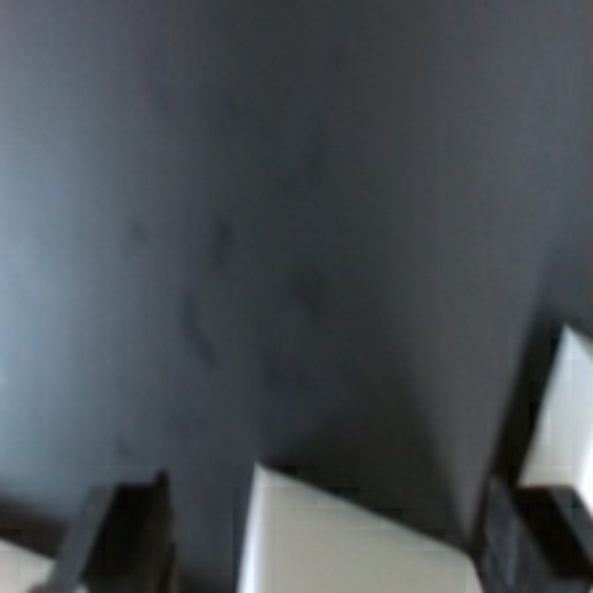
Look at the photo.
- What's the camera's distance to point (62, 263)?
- Around 194 millimetres
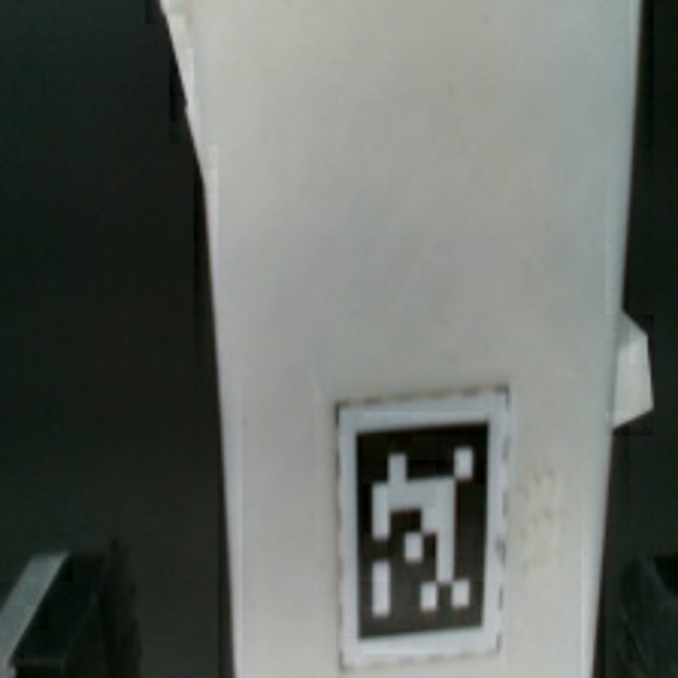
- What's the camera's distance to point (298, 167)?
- Around 61 millimetres
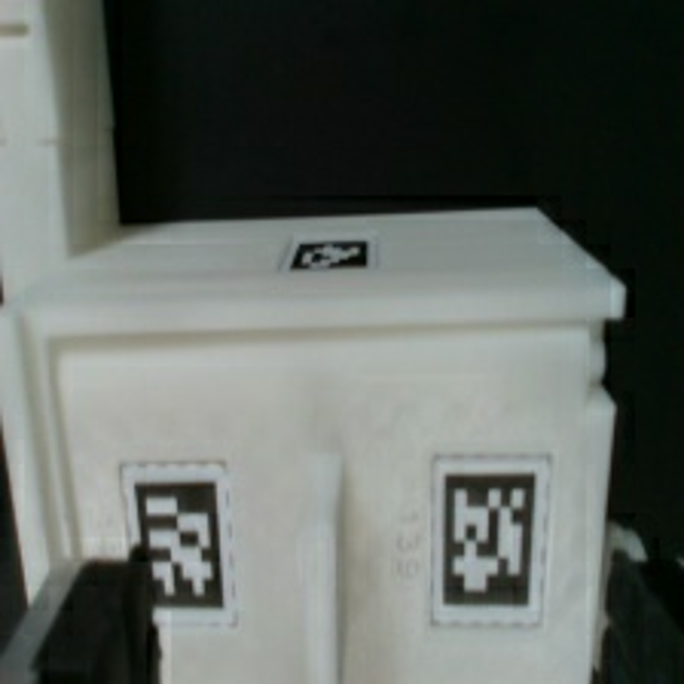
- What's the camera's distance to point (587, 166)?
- Around 151 millimetres
